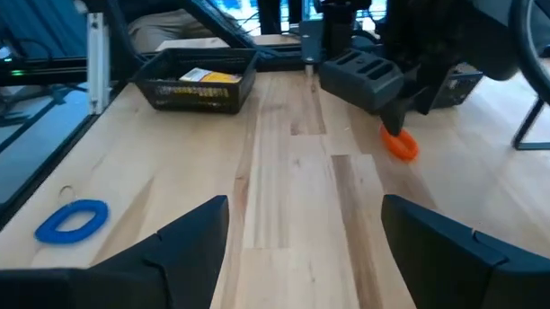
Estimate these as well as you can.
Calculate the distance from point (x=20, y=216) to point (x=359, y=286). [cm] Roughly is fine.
Just about 32cm.

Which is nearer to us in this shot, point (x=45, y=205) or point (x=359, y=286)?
Point (x=359, y=286), by the look of it.

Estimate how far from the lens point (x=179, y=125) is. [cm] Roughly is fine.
The depth is 39cm.

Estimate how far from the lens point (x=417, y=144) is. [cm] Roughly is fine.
About 33cm from the camera.

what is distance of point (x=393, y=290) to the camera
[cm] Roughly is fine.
The camera is 21cm from point (x=393, y=290).

